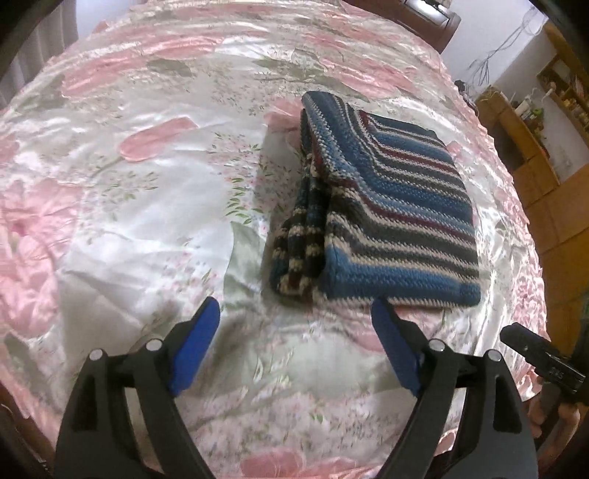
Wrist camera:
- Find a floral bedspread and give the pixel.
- (147, 184)
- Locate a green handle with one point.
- not found
